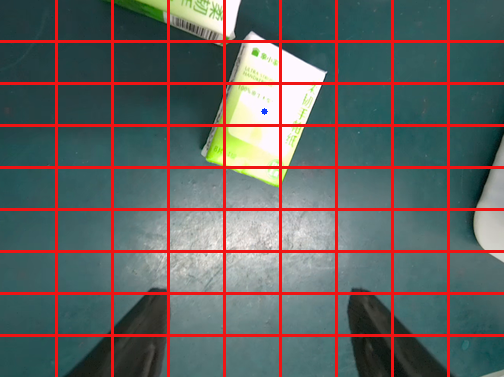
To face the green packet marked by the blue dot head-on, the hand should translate 0.2 cm right and 4.4 cm up.
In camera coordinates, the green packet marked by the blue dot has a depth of 15.0 cm.
